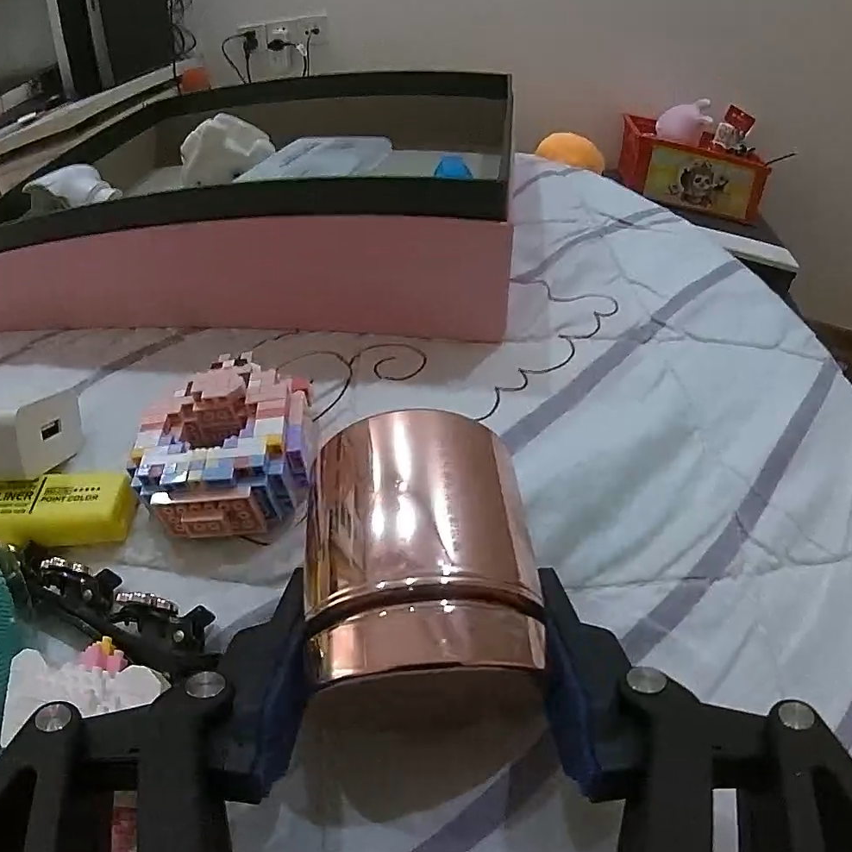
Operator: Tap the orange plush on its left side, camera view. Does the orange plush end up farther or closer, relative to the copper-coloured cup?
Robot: farther
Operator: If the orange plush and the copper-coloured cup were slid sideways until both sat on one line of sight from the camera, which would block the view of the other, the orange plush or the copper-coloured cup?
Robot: the copper-coloured cup
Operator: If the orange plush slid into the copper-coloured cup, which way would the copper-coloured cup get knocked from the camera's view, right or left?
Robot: left
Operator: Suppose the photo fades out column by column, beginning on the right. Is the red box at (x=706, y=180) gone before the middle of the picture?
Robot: yes
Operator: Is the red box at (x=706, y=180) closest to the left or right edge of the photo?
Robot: right
